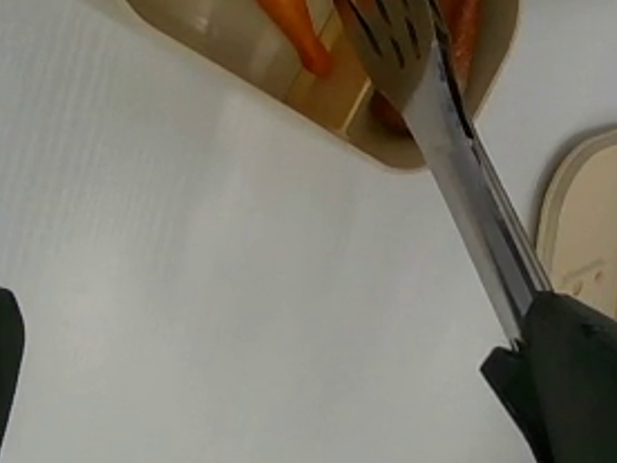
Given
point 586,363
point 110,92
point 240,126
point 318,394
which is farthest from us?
point 318,394

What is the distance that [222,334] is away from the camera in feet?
1.230

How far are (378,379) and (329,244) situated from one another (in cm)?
9.4

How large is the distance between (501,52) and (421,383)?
19.5 cm

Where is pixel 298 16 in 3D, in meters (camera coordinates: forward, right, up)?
(0.316, -0.004, 0.078)

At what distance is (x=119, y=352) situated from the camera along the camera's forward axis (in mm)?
345

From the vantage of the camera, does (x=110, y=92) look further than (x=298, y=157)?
No

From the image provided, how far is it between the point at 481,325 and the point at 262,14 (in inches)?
9.55

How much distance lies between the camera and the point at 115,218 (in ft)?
1.053

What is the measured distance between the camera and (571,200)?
486 mm

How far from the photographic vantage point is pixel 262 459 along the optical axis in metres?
0.419

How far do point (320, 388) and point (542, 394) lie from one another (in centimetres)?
28.7

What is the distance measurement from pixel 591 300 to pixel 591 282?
1.4cm

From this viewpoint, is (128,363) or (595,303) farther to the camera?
(595,303)

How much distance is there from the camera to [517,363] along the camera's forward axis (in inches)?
11.15

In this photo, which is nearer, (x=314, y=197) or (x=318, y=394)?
(x=314, y=197)

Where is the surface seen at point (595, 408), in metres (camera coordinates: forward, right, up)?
(0.121, 0.039, -0.024)

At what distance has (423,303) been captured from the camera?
0.451 m

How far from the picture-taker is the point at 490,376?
0.302 meters

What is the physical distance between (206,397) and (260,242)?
0.239 ft

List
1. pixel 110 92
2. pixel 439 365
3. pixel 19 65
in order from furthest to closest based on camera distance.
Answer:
pixel 439 365
pixel 110 92
pixel 19 65

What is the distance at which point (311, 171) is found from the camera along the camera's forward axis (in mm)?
372

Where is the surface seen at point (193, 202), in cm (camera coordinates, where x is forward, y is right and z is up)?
(34.1, -4.5, 1.1)
